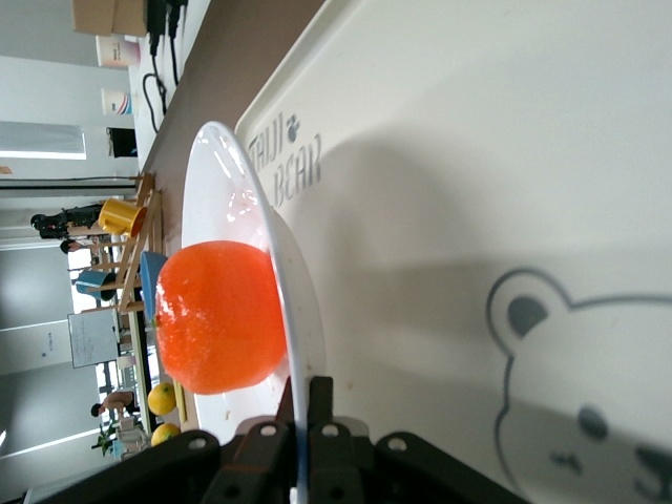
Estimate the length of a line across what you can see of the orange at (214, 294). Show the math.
Physical size ≈ 6.8 cm
Edges: (207, 242), (228, 389)
Size in pixels = sqrt((228 - 207)^2 + (389 - 242)^2) = 148 px
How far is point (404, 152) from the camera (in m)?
0.20
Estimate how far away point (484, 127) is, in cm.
15.9
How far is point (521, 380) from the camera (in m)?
0.15
